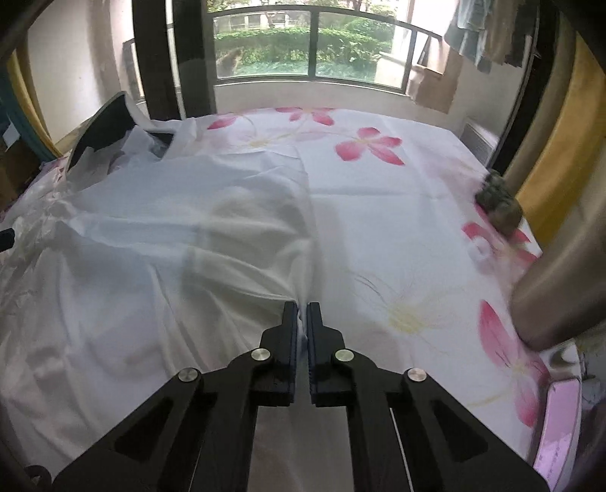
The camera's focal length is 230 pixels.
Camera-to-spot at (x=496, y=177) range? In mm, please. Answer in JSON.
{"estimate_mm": 168}
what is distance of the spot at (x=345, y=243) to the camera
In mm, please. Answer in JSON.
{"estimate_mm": 153}
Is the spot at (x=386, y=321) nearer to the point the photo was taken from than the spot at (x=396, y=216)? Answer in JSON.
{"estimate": true}
